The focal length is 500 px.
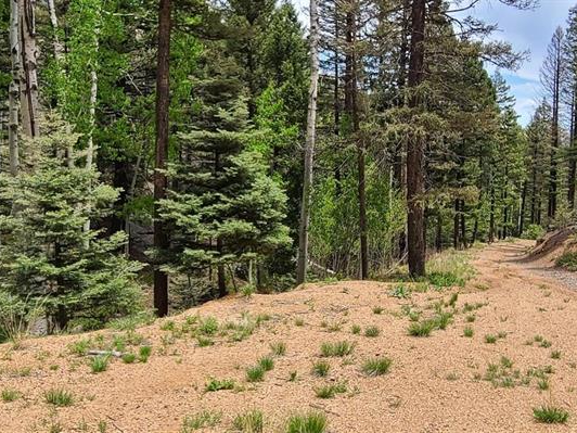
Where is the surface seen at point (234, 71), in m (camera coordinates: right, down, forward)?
(-2.13, -5.75, 19.79)

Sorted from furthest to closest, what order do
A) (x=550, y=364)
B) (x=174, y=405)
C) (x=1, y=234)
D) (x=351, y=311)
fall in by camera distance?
1. (x=1, y=234)
2. (x=351, y=311)
3. (x=550, y=364)
4. (x=174, y=405)

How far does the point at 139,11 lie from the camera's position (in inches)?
512

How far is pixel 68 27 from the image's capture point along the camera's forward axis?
14.0 metres

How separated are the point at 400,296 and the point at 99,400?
5.74 metres

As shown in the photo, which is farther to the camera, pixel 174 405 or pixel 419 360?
pixel 419 360

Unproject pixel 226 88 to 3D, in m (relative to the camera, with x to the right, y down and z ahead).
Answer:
(-2.45, -5.01, 19.60)

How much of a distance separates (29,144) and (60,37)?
199 inches

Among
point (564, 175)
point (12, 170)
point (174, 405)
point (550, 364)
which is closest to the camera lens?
point (174, 405)

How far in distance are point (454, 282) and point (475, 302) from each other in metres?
2.55

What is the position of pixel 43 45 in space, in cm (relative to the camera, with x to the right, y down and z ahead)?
(-742, -520, 1520)

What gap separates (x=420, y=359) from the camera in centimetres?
526

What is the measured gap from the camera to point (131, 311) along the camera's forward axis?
880cm

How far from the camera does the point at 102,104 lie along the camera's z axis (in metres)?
13.7

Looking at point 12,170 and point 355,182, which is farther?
point 355,182

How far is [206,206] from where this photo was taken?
34.1 feet

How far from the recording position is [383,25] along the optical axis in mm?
11889

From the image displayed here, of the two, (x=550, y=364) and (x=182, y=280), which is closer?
(x=550, y=364)

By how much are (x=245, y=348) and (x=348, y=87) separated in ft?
40.2

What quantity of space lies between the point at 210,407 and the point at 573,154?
29.4 meters

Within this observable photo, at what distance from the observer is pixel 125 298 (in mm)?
8371

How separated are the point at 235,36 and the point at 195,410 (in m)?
9.12

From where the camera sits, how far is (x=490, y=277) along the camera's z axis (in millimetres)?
13532
